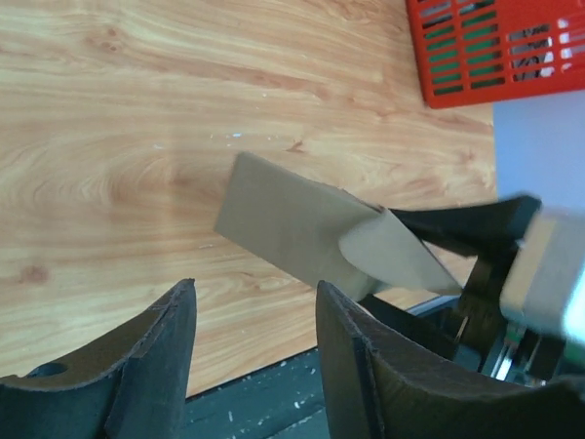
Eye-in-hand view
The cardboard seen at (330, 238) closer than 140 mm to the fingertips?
Yes
